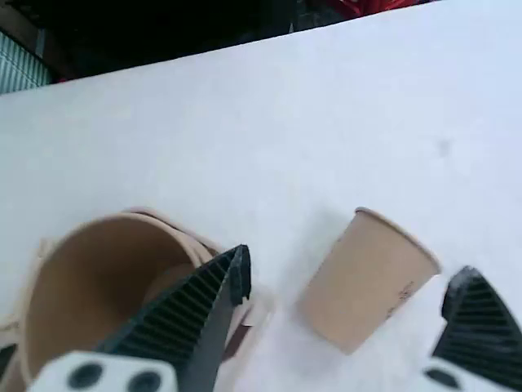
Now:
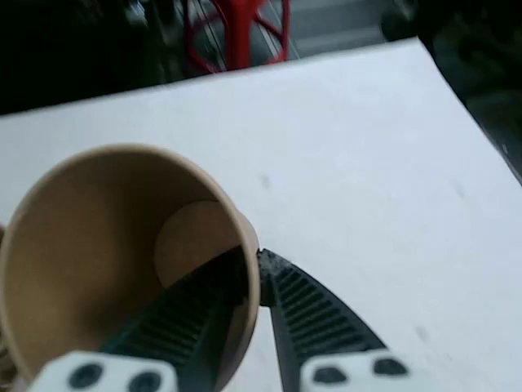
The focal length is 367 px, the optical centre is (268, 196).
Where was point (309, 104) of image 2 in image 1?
[504, 35]
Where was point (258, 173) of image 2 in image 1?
[426, 132]
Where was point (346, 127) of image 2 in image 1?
out of view
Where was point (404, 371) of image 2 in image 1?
on the gripper
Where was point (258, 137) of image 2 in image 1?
[429, 82]
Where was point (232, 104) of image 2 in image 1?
[395, 37]
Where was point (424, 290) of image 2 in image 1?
out of view
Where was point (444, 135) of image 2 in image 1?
out of view
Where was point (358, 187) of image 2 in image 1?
out of view
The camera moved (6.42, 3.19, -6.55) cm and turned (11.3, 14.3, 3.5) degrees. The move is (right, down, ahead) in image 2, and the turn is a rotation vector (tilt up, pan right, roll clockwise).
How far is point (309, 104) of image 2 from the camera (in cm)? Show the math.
In image 1: (504, 35)
Lens distortion: small
Without the rotation = (504, 35) rotated by (-11.3, -14.3, -3.5) degrees = (374, 119)
Parallax in x = 374 − 309 = 65 px
Pixels from centre = 374 − 268 = 106 px
Depth = (focal length × move right − pixels from centre × move ahead) ÷ parallax = (367 × 6.42 − 106 × (-6.55)) ÷ 65 = (2356.14 − (-694.3)) ÷ 65 = 3050.44 ÷ 65 = 46.9 cm
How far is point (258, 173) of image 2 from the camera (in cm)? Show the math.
In image 1: (426, 132)
Lens distortion: small
Without the rotation = (426, 132) rotated by (-11.3, -14.3, -3.5) degrees = (323, 201)
Parallax in x = 323 − 258 = 65 px
Pixels from centre = 323 − 268 = 55 px
Depth = (focal length × move right − pixels from centre × move ahead) ÷ parallax = (367 × 6.42 − 55 × (-6.55)) ÷ 65 = (2356.14 − (-360.25)) ÷ 65 = 2716.39 ÷ 65 = 41.8 cm
